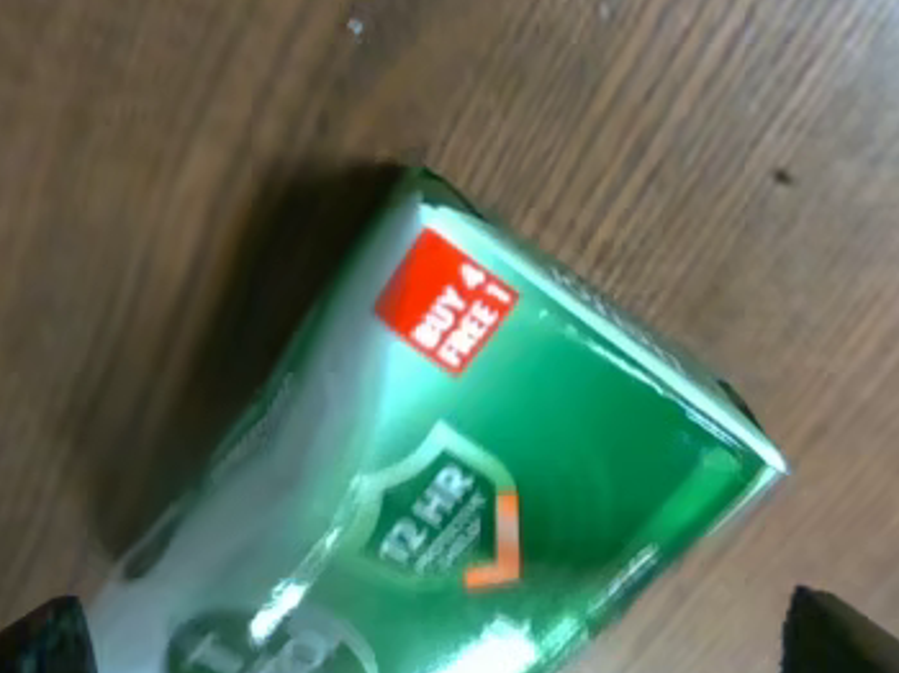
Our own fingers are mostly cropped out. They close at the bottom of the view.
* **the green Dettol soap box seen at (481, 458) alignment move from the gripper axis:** 0.8 cm right / 2.0 cm up
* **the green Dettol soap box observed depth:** 9.3 cm
